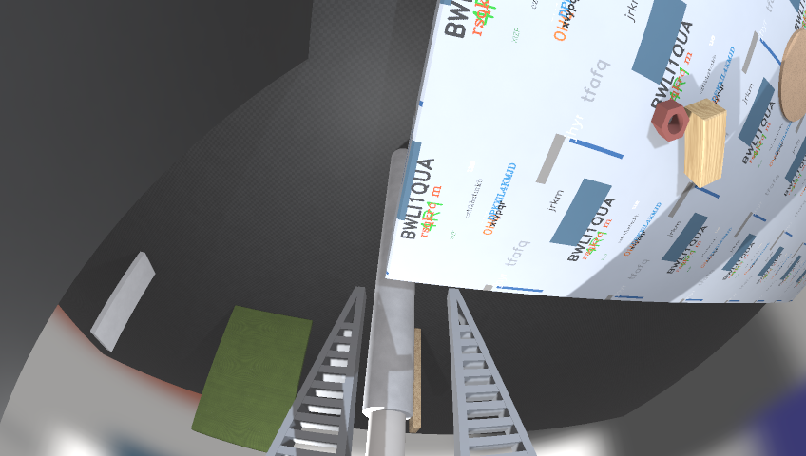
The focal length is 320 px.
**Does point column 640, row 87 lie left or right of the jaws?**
Right.

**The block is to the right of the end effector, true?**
Yes.

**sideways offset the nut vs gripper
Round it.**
20 cm right.

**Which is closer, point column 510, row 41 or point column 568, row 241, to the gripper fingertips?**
Point column 510, row 41.

